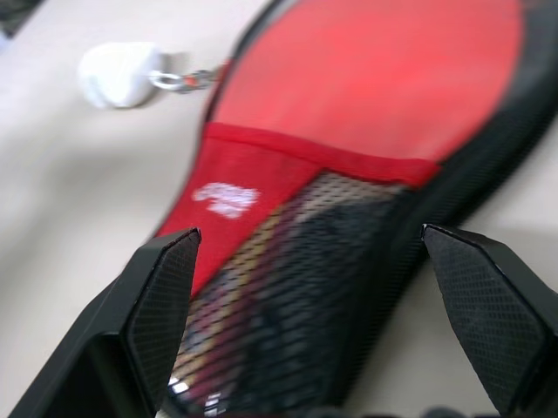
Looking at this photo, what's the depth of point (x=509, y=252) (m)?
0.074 m.
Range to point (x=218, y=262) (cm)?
About 13.4 cm from the camera.
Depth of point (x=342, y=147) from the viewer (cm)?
Roughly 13.6 cm from the viewpoint.
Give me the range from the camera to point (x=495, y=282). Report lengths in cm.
That's 7.0 cm.
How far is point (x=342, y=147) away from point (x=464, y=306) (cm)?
Looks like 7.5 cm.
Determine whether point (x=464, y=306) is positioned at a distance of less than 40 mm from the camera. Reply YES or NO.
NO
